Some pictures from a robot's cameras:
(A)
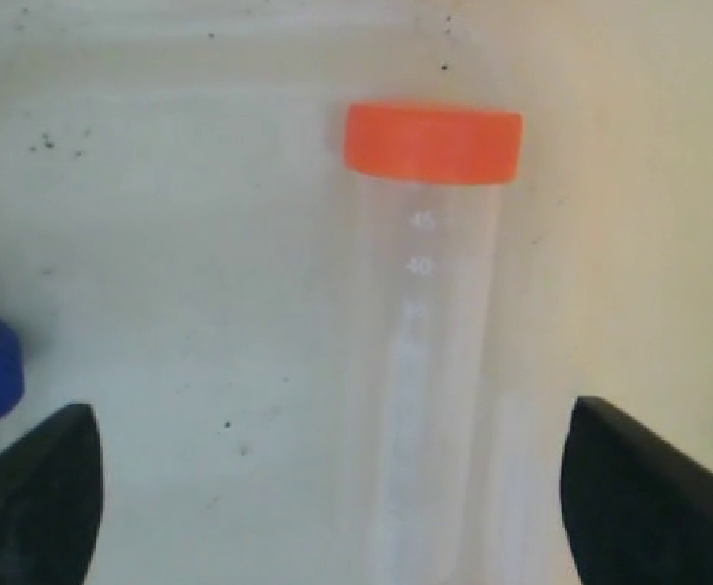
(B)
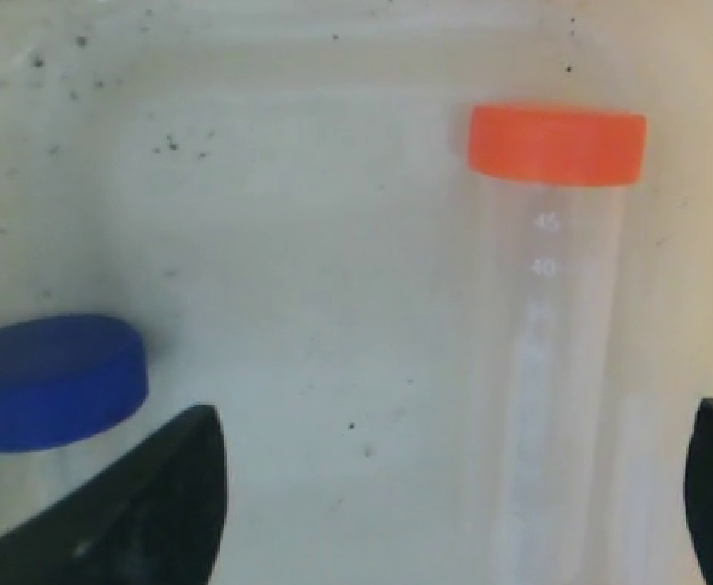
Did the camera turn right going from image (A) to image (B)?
no
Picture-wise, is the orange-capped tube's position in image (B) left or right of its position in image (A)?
right
